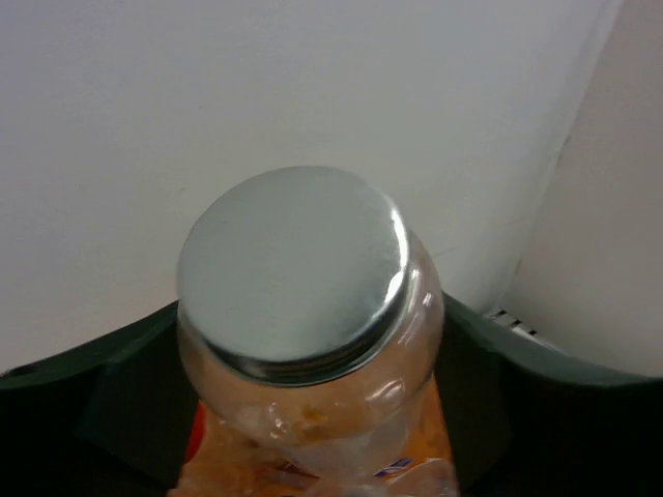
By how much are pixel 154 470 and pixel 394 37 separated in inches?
13.34

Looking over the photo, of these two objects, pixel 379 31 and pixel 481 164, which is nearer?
pixel 379 31

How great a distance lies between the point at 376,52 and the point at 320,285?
287 mm

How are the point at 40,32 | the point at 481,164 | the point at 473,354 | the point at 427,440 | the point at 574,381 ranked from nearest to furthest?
the point at 574,381
the point at 473,354
the point at 40,32
the point at 427,440
the point at 481,164

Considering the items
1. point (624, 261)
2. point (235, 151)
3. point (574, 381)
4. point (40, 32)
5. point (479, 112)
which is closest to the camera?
point (574, 381)

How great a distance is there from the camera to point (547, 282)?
2.267 ft

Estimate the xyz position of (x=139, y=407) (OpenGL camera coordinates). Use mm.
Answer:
(-45, -36, -92)

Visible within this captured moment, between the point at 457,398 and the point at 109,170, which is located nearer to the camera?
the point at 457,398

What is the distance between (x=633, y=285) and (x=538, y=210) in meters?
0.17

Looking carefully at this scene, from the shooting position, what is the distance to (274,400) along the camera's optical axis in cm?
10.2

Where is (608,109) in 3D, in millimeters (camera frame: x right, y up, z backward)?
(378, 193, -556)

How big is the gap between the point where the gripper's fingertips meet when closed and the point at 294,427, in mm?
53

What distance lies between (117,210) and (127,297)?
0.07 meters

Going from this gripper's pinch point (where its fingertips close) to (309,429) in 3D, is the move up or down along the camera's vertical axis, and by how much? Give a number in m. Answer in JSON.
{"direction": "down", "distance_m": 0.028}

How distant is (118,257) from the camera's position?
10.65 inches

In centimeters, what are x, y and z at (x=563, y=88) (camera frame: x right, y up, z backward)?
(31.1, 21.9, -54.9)

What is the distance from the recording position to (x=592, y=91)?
22.21 inches

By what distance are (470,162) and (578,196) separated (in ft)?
0.80

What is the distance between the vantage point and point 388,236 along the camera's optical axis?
10.2cm

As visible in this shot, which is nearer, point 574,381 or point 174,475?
point 574,381

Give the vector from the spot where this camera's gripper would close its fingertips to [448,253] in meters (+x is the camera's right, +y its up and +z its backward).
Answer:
(0.163, 0.013, -0.413)

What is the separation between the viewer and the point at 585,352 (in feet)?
2.19

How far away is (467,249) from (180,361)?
0.54 m

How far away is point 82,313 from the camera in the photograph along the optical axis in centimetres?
27.1

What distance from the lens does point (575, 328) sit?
2.205 feet

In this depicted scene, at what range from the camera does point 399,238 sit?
0.10 m

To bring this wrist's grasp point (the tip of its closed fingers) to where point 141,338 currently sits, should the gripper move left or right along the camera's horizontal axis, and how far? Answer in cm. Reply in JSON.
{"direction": "left", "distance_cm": 4.0}
